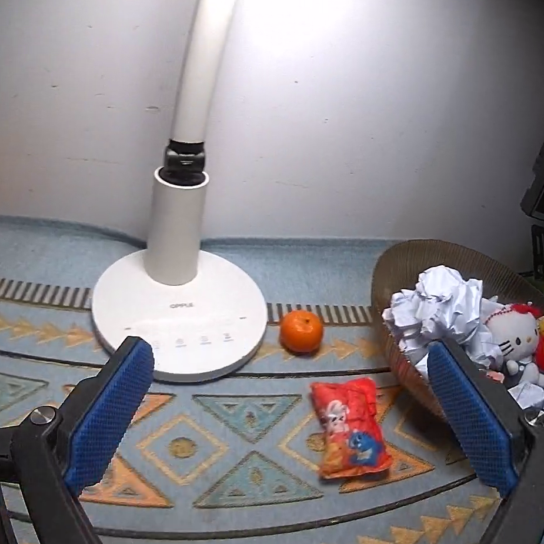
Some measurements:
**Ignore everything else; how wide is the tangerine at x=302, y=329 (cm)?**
4cm

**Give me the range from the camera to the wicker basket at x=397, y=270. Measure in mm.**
380mm

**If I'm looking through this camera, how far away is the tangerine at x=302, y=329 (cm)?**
30cm

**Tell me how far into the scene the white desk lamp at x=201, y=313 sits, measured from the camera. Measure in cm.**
30cm

